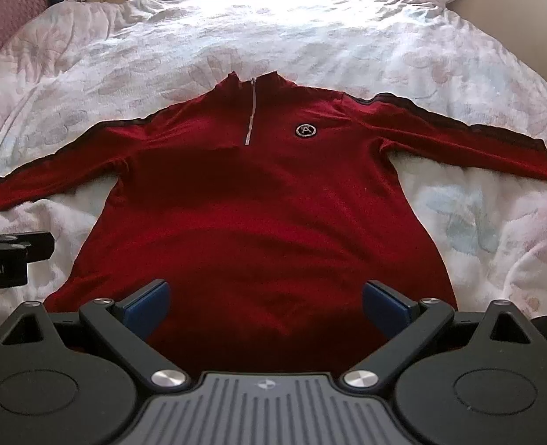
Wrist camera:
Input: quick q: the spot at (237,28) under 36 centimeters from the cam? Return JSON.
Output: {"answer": false}
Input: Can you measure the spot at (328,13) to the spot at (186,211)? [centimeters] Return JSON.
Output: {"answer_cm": 88.0}
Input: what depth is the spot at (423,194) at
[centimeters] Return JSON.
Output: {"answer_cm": 38.8}
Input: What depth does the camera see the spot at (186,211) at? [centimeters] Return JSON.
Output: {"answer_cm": 43.1}
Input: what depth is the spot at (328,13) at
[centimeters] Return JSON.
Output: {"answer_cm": 90.7}
